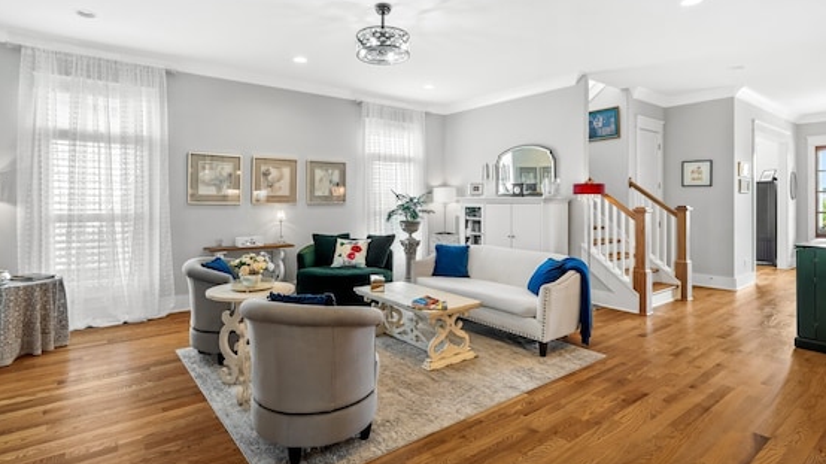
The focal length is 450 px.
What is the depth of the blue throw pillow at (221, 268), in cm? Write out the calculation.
Endpoints: (202, 263), (237, 277)
Actual size ≈ 33.8 cm
Apparent size = √((237 − 202)² + (277 − 263)²) = 38 px
Depth = focal length × actual size / apparent size = 450 × 33.8 / 38 = 400.3 cm
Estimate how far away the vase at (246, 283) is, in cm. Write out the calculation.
Endpoints: (231, 282), (260, 282)
Actual size ≈ 21.4 cm
Apparent size = 260 − 231 = 29 px
Depth = focal length × actual size / apparent size = 450 × 21.4 / 29 = 332.1 cm
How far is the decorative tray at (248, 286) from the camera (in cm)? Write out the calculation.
Endpoints: (229, 285), (273, 285)
Actual size ≈ 32.2 cm
Apparent size = 273 − 229 = 44 px
Depth = focal length × actual size / apparent size = 450 × 32.2 / 44 = 329.3 cm
